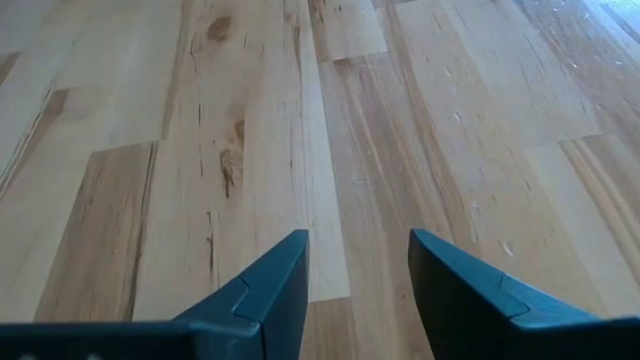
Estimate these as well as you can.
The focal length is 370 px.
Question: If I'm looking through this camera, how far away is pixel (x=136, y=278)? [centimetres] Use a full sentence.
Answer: The distance from the camera to pixel (x=136, y=278) is 15.7 centimetres.

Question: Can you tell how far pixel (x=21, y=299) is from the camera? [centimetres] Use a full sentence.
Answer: Looking through the camera, pixel (x=21, y=299) is about 15.9 centimetres away.

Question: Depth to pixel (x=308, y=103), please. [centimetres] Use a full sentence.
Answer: Pixel (x=308, y=103) lies at roughly 20.5 centimetres from the camera.

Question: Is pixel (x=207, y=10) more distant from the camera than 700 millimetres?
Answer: No.

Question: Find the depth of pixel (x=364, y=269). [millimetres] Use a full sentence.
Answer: The camera sees pixel (x=364, y=269) at a depth of 146 millimetres.

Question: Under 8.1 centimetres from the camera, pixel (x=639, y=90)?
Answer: No.

